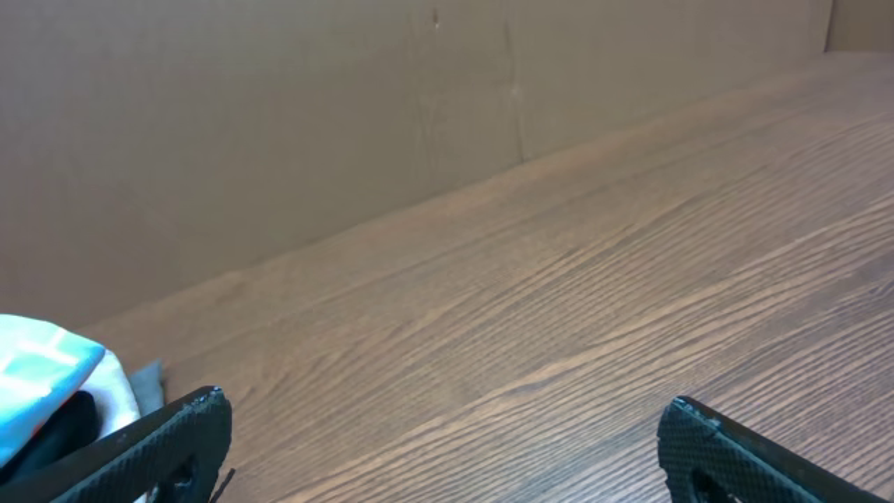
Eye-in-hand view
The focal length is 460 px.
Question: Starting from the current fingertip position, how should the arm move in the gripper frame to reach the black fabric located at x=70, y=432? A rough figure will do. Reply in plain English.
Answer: My fingers reach the black fabric located at x=70, y=432 once I move 0.24 metres to the left, 0.15 metres down and 0.13 metres forward.

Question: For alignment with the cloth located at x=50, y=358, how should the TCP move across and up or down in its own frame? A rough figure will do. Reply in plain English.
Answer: Aligning the claw with the cloth located at x=50, y=358 in the gripper's own frame takes 0.24 metres to the left and 0.11 metres down.

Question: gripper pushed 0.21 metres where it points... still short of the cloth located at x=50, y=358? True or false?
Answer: False

